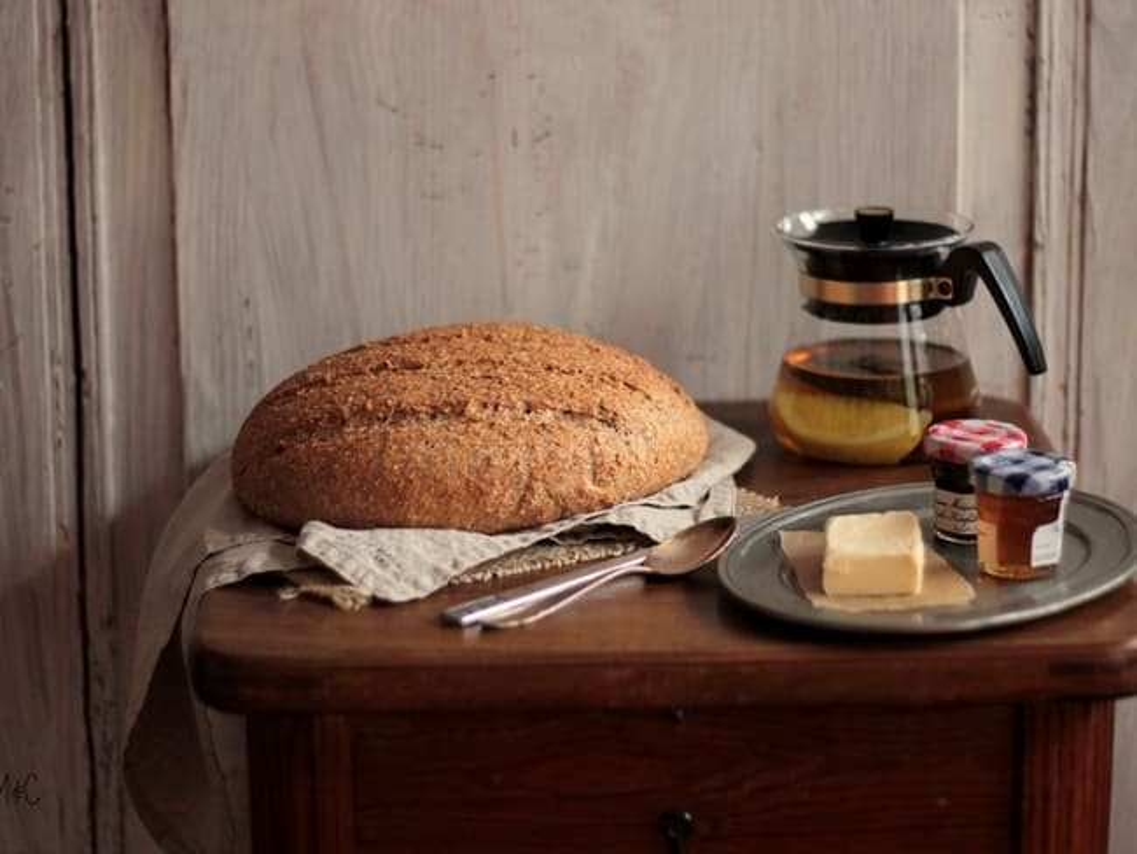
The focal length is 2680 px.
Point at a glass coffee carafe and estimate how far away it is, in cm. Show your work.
Position in the image: (885, 329)
Edges: (816, 455), (948, 214)
Span in the image = sqrt((948 - 816)^2 + (455 - 214)^2) = 275 px
Real span: about 12.0 cm
Distance = focal length * real span / span in the image = 2680 * 12.0 / 275 = 116.9 cm
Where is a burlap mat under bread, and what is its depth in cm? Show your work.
Position in the image: (499, 566)
Edges: (282, 597), (779, 506)
Span in the image = sqrt((779 - 282)^2 + (597 - 506)^2) = 505 px
Real span: about 20.0 cm
Distance = focal length * real span / span in the image = 2680 * 20.0 / 505 = 106.1 cm
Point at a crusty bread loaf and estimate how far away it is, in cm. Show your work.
Position in the image: (464, 433)
Edges: (233, 450), (698, 415)
Span in the image = sqrt((698 - 233)^2 + (450 - 415)^2) = 466 px
Real span: about 19.0 cm
Distance = focal length * real span / span in the image = 2680 * 19.0 / 466 = 109.3 cm
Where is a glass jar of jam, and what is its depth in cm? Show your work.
Position in the image: (1020, 511)
Edges: (1017, 578), (1024, 448)
Span in the image = sqrt((1024 - 1017)^2 + (578 - 448)^2) = 130 px
Real span: about 4.9 cm
Distance = focal length * real span / span in the image = 2680 * 4.9 / 130 = 101.0 cm
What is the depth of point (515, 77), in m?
1.259
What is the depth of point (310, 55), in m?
1.251
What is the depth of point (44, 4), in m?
1.246
